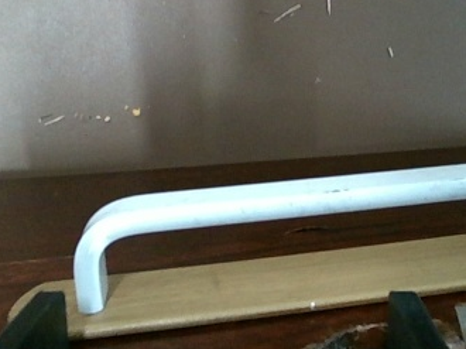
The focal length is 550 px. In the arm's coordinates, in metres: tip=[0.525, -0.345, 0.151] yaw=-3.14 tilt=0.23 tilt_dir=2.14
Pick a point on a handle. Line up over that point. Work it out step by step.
Handle: pixel (208, 206)
Where the gripper would land: (227, 306)
Gap right in the picture ≈ -0.004 m
Gap up in the picture ≈ 0.029 m
Picture right, in the arm's axes = (cos(yaw), sin(yaw)) = (cos(-3.14), sin(-3.14)) = (-1.000, -0.002)
Picture up, in the arm's axes = (-sin(yaw), cos(yaw)) = (0.002, -1.000)
Move = gap right × picture right + gap up × picture up = -0.004 × (-1.000, -0.002) + 0.029 × (0.002, -1.000) = (0.004, -0.029) m
Goal = tip + move = (0.525, -0.345) + (0.004, -0.029) = (0.529, -0.374) m
Length of the move = √(0.004² + (-0.029)²) = 0.029 m
Lined up already (within 0.02 m)? 0.029 ≥ 0.02, so no
